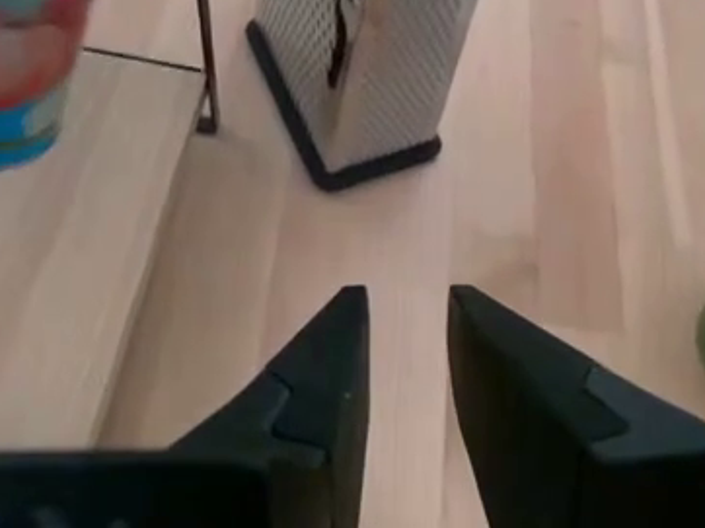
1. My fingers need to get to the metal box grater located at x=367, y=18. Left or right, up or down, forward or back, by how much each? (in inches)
0.3 left, 1.6 up, 6.3 forward
